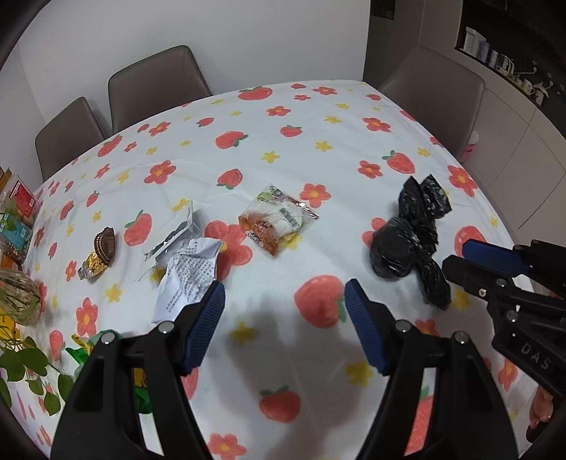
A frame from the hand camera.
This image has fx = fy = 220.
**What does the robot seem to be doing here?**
Handling or sorting small crumpled items

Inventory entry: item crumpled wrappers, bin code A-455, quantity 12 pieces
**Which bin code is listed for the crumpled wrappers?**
A-455

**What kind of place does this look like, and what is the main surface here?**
It looks like a dining area with a table covered in a white cloth patterned with strawberries and flowers.

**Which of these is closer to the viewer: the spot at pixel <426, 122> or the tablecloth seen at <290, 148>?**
the tablecloth seen at <290, 148>

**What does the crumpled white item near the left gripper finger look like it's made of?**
Paper or tissue

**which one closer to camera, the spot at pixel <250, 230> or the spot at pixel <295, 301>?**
the spot at pixel <295, 301>

